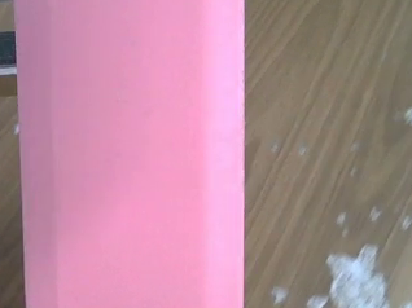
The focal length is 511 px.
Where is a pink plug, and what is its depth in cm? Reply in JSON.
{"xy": [131, 201], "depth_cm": 6.7}
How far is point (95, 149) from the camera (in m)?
0.066
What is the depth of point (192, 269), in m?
0.068
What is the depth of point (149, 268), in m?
0.068
